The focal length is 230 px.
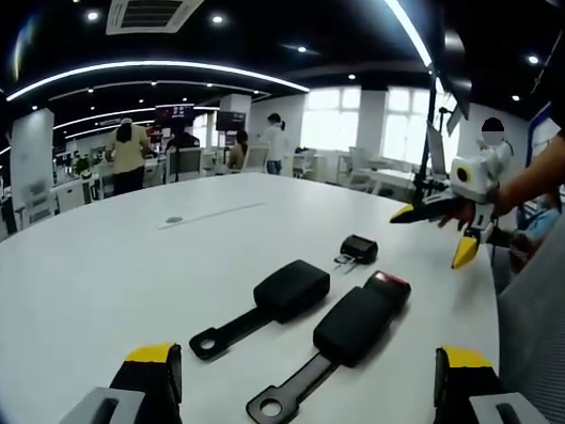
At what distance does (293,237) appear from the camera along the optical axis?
1.395 ft

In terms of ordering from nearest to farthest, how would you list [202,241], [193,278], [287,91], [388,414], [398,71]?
[388,414], [193,278], [202,241], [398,71], [287,91]

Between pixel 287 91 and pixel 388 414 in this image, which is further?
pixel 287 91

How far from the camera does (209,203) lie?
0.636 metres

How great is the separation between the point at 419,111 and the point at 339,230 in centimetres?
423.1

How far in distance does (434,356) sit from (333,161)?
4.326m

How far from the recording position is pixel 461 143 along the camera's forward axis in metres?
2.820

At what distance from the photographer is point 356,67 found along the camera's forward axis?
3.503m

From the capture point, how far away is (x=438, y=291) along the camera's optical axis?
0.257 meters

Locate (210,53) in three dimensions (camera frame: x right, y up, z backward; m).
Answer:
(-1.452, 3.087, -3.442)

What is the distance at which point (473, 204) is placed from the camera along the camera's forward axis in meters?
0.244

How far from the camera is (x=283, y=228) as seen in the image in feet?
1.543

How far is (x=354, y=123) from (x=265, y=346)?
4.835 meters

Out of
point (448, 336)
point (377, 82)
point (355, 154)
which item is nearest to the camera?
point (448, 336)

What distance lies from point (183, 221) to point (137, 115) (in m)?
6.887

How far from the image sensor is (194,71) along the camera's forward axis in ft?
13.084

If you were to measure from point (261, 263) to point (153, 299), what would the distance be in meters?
0.168

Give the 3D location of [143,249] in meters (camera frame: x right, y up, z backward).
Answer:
(-0.261, -0.061, -0.360)

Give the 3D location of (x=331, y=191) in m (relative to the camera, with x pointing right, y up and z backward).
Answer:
(0.181, 0.077, -0.826)

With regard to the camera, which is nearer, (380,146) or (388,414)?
(388,414)

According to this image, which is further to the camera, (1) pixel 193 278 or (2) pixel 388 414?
(1) pixel 193 278

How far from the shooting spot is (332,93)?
181.50 inches

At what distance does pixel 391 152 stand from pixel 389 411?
443.1cm
